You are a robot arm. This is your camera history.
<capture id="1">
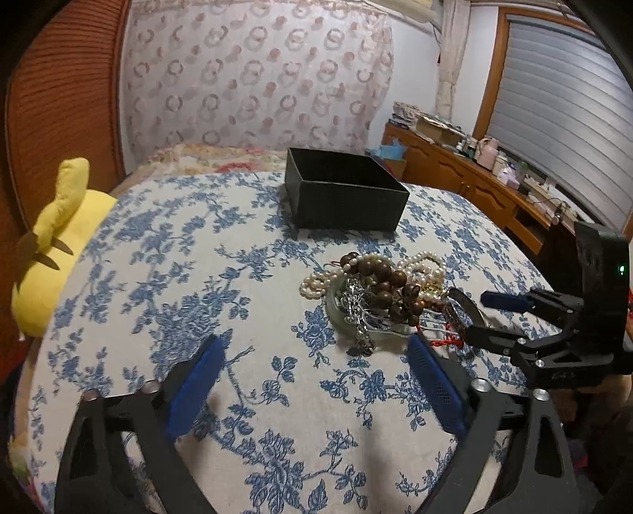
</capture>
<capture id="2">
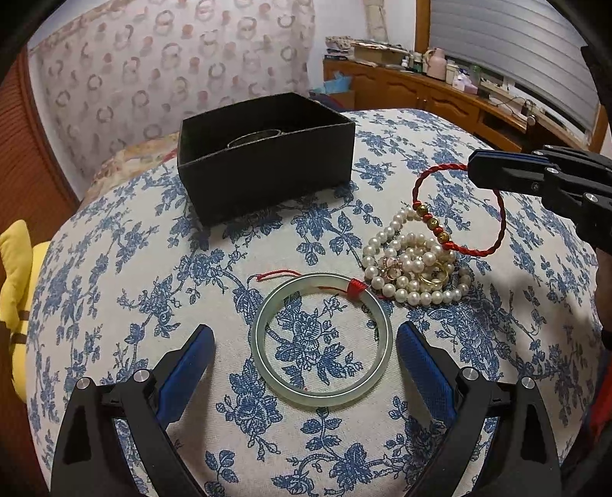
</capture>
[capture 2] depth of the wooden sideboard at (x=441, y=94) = 97.6 centimeters
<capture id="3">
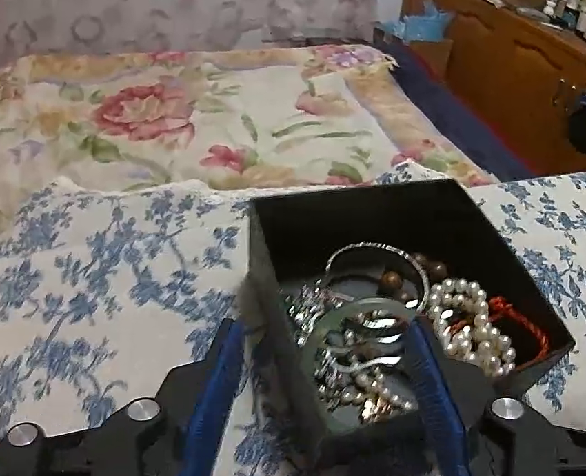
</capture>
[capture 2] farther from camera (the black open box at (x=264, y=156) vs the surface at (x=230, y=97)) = the surface at (x=230, y=97)
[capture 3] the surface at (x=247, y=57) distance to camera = 121.0 centimeters
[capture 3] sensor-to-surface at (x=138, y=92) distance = 100.7 centimeters
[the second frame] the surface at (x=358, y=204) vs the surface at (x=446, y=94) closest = the surface at (x=358, y=204)
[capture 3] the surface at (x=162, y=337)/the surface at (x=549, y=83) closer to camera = the surface at (x=162, y=337)
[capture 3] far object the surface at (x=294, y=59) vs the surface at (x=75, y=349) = the surface at (x=294, y=59)
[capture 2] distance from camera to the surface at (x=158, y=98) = 130.3 centimeters
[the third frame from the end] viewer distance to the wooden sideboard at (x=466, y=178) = 127.8 centimeters
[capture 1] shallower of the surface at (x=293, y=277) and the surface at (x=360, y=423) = the surface at (x=360, y=423)
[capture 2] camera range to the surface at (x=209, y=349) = 10.4 centimeters
